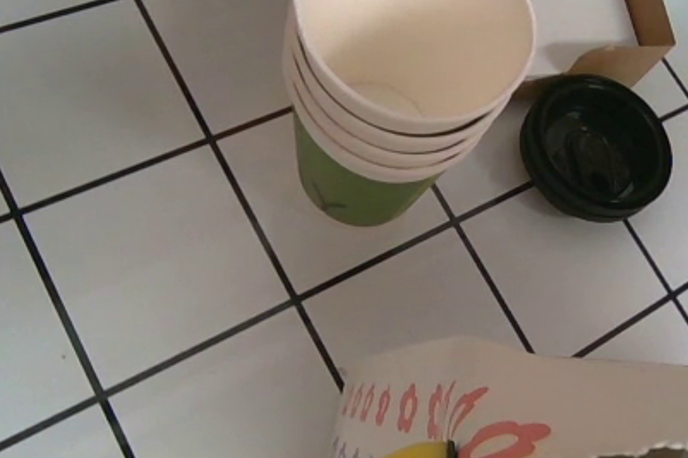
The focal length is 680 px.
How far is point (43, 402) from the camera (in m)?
0.306
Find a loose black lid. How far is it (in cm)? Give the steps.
Pixel: (596, 148)
Edges: (539, 94), (648, 203)
Size in the image = √((648 − 539)² + (203 − 94)²) = 154 px
True size ≈ 8.9 cm
Depth = focal length × true size / size in the image = 680 × 8.9 / 154 = 39.3 cm
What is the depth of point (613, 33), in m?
0.429
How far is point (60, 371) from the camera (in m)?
0.312
